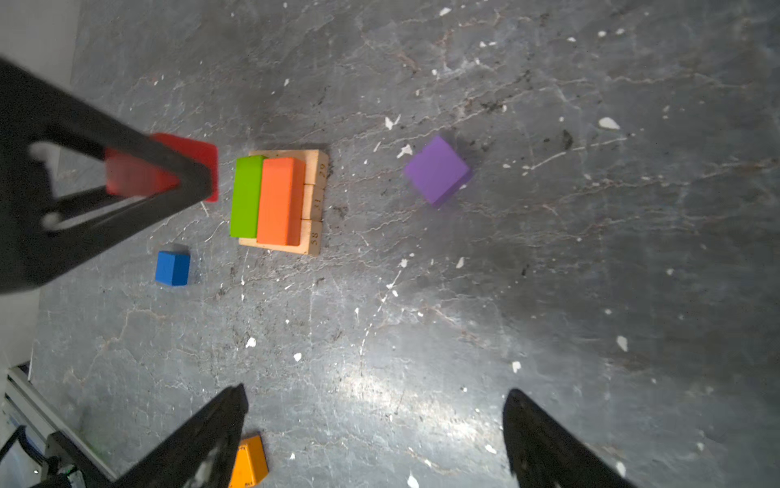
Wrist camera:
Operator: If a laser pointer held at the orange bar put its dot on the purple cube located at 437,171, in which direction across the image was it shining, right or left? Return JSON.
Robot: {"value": "right"}
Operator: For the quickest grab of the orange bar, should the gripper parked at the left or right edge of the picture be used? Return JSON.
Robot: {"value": "left"}
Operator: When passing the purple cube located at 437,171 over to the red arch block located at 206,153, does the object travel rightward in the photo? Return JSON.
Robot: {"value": "no"}
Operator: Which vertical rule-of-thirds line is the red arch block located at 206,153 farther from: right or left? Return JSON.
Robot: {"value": "right"}
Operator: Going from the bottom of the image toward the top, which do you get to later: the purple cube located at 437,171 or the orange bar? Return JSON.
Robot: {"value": "the purple cube"}
